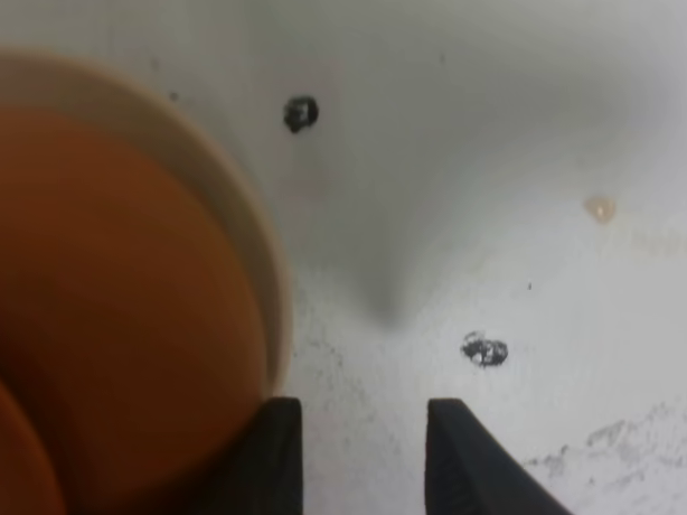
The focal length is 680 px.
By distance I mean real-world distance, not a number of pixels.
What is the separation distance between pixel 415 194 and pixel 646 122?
0.051 m

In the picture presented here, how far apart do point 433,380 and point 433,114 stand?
0.195 feet

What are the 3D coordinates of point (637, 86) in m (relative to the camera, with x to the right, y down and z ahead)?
(0.062, -0.036, 0.144)

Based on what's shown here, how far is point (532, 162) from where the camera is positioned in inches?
5.78

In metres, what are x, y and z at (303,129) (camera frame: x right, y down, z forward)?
(-0.009, -0.027, 0.146)

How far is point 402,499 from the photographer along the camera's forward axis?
0.161m

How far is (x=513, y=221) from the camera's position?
14.9 cm

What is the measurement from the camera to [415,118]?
145mm

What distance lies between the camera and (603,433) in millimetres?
159

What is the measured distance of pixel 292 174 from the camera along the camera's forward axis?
0.483ft

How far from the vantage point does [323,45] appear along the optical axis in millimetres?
142

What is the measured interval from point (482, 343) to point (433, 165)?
4.2cm

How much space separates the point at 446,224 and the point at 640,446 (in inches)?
2.73

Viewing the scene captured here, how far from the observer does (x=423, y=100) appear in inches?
5.68
